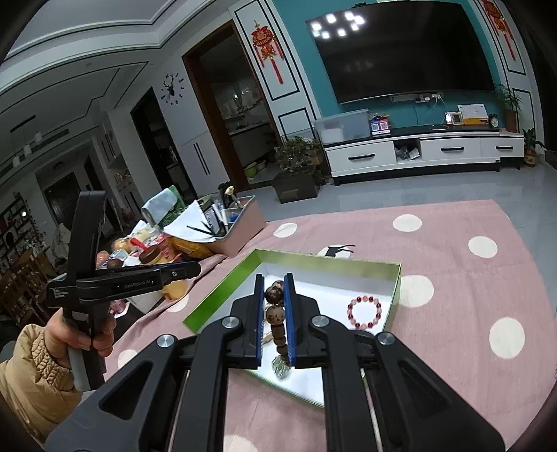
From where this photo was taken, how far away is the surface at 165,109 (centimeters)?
The camera is 254.4 centimeters from the surface at 165,109.
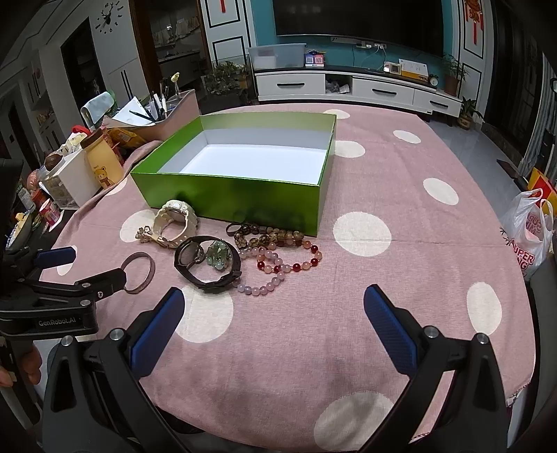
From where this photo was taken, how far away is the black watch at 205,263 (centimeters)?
The camera is 23.4 centimeters from the black watch at 205,263.
